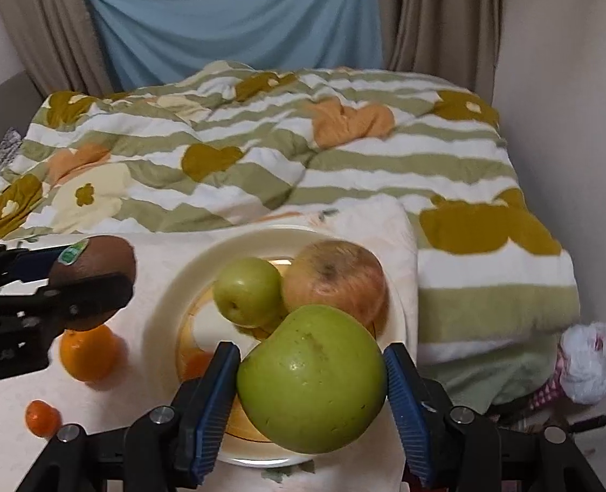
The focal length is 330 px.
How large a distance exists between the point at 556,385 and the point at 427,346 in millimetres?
376

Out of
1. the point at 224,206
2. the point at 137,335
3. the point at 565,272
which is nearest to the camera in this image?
the point at 137,335

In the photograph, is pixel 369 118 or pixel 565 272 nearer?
pixel 565 272

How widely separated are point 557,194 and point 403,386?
853 millimetres

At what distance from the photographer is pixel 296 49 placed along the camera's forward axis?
1278mm

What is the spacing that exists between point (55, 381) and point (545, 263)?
23.96 inches

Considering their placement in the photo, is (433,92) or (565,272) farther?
(433,92)

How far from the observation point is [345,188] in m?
0.66

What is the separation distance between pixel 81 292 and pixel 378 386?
129 mm

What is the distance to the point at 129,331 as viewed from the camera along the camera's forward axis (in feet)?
0.92

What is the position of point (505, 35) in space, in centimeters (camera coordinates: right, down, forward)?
(67.6, -73.3, 79.6)

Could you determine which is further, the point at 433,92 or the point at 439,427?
the point at 433,92

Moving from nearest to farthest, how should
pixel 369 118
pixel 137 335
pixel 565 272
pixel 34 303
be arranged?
pixel 34 303, pixel 137 335, pixel 565 272, pixel 369 118

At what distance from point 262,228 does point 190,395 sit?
0.712 feet

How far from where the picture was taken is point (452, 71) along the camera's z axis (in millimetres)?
1119

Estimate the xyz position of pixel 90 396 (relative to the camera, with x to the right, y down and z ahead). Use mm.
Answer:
(-198, 135, 236)

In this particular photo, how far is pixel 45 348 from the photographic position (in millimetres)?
87

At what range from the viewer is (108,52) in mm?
1258

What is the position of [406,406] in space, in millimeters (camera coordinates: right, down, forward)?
(30, 46, 83)

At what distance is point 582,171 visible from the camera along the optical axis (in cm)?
53.4

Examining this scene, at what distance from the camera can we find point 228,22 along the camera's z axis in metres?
1.19

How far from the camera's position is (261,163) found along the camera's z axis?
64.7 centimetres

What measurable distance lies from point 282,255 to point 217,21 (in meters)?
1.39
